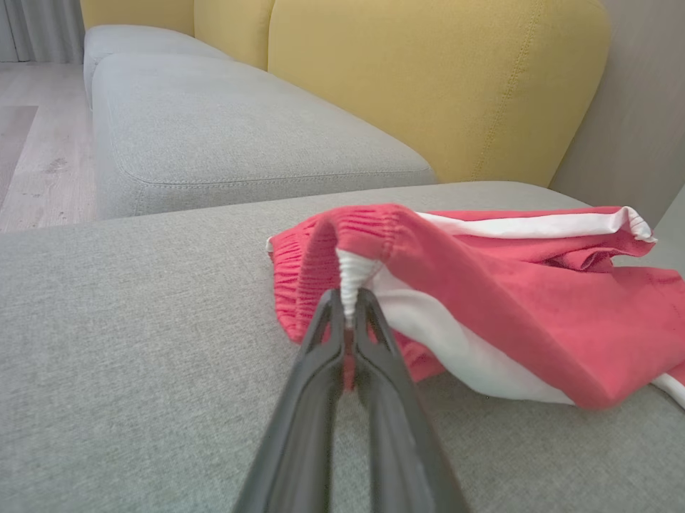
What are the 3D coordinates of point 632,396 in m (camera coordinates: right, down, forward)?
(0.178, 0.086, 0.202)

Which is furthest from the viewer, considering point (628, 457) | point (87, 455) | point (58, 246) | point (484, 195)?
point (484, 195)

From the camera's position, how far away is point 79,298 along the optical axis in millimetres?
190

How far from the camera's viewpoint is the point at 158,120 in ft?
1.846

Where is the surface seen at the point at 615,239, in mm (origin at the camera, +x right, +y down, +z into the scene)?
(219, -14, 272)

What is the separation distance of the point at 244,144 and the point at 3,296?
39.4 cm

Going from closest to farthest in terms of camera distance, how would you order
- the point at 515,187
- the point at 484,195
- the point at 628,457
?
the point at 628,457 → the point at 484,195 → the point at 515,187

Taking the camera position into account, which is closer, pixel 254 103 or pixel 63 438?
pixel 63 438

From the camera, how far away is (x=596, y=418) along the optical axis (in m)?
0.183

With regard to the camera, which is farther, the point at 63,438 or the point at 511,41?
the point at 511,41

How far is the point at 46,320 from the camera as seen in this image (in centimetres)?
17.2

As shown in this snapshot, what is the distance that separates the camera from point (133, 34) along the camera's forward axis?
1.630 meters

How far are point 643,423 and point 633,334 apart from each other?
52 mm

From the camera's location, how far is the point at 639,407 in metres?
0.196

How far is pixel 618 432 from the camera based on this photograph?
17.8 centimetres

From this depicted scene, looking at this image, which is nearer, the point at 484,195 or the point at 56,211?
the point at 484,195

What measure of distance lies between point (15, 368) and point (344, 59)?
3.362 feet

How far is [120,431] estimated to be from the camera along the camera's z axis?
13.1cm

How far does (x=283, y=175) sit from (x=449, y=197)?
0.236m

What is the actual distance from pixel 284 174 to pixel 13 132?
4.872 feet

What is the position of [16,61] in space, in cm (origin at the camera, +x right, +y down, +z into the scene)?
(-231.6, -139.4, 243.9)

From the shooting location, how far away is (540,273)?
0.718ft

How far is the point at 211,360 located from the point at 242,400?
0.093ft
